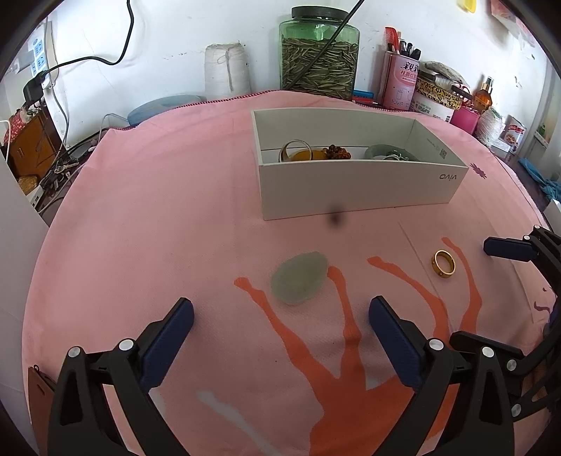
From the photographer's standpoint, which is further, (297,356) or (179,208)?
(179,208)

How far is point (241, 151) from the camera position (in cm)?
20.6

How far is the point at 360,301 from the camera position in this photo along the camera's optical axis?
0.116 m

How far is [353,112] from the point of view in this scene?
17.9 cm

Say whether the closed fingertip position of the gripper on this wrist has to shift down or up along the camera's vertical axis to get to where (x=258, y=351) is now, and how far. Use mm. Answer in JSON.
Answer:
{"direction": "down", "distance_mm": 24}

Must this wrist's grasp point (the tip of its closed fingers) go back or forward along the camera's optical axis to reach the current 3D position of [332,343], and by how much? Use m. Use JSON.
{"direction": "back", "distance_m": 0.028}

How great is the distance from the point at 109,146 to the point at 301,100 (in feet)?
0.880

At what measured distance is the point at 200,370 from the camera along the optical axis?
0.305 feet

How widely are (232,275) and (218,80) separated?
0.940ft

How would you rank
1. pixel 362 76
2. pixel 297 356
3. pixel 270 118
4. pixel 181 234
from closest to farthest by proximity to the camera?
1. pixel 297 356
2. pixel 181 234
3. pixel 270 118
4. pixel 362 76

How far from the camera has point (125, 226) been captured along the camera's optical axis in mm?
151

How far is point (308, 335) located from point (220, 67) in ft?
1.101

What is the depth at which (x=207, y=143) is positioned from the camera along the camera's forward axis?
22.0cm

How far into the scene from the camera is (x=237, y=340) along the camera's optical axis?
0.104 m

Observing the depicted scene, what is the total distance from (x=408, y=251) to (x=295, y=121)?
15.0 centimetres

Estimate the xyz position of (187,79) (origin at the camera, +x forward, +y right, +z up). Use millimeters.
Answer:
(282, -167, 284)

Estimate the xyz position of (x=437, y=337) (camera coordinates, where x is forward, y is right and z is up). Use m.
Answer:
(0.098, 0.097, -0.061)

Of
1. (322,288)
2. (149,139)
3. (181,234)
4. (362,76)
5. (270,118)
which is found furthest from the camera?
(362,76)

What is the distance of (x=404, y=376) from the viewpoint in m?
0.062

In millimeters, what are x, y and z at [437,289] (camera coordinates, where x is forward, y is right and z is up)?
(117, 107, -35)

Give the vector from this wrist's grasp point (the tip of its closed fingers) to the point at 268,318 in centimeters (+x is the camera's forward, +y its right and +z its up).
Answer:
(-1.9, -0.7, -0.9)

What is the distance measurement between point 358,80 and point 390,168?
32.7 cm

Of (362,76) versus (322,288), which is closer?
(322,288)

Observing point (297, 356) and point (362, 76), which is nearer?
point (297, 356)

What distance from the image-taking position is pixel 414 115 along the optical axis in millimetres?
276

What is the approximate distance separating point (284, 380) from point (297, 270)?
65mm

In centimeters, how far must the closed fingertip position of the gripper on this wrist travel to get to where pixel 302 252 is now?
3.0
